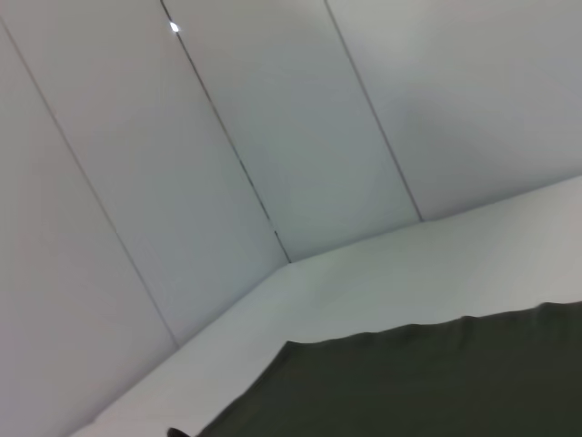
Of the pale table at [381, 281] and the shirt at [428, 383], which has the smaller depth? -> the shirt
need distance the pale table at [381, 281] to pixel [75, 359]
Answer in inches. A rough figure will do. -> 21 in
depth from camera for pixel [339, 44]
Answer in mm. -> 1068 mm
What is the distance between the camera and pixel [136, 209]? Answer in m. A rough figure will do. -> 1.11 m
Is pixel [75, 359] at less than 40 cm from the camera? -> no
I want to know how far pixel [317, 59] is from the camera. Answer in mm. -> 1110 mm
